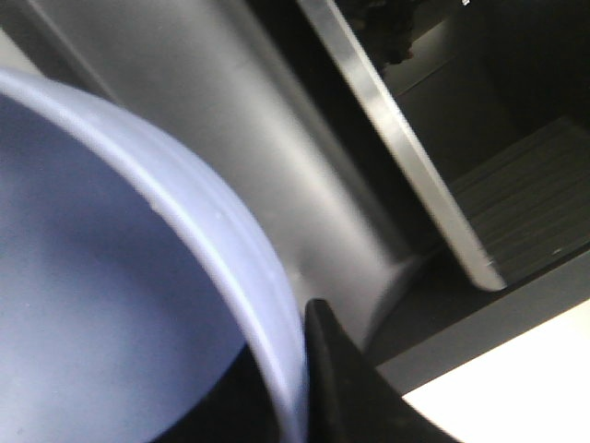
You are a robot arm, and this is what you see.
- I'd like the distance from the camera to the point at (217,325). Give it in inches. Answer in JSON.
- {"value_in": 5.8}
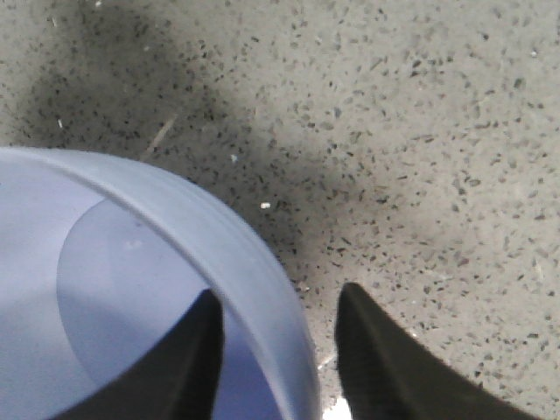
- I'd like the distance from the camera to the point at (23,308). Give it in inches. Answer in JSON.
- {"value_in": 6.8}
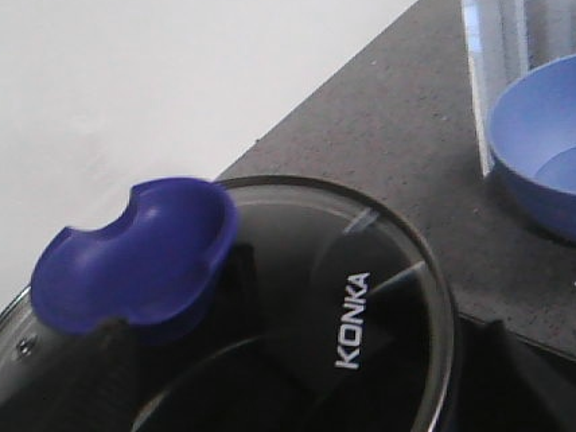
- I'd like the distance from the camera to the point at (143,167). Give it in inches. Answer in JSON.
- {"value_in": 20.2}
